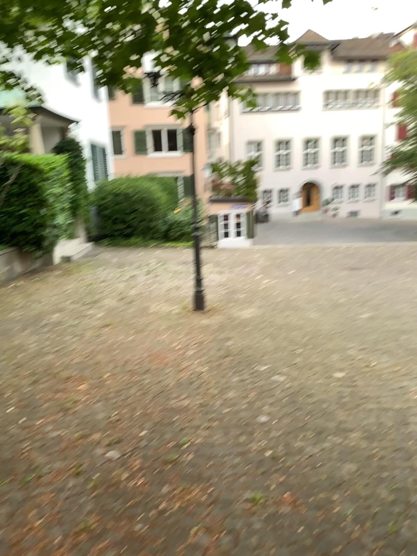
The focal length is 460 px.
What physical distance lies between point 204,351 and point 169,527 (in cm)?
266

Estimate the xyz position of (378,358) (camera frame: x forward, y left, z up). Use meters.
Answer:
(4.47, -1.63, -0.79)

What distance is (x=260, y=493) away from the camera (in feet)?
8.02

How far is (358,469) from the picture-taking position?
2.63m

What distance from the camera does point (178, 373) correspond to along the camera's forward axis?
4.21 meters

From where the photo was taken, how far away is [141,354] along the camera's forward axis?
478 centimetres

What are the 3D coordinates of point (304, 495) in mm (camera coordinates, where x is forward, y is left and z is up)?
(2412, -494, -1141)

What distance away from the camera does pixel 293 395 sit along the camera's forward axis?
12.1 feet

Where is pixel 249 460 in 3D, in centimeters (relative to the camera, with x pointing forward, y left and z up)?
(276, -24, -110)

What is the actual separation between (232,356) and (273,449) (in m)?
1.82

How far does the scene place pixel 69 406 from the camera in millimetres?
3572

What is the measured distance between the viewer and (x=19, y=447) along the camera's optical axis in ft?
9.78

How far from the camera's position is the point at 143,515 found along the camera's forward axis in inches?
90.2

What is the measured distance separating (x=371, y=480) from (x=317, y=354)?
2.16 m

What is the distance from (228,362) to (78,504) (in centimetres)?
228

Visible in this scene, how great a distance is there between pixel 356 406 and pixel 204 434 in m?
1.19

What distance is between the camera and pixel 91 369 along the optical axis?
4363 mm
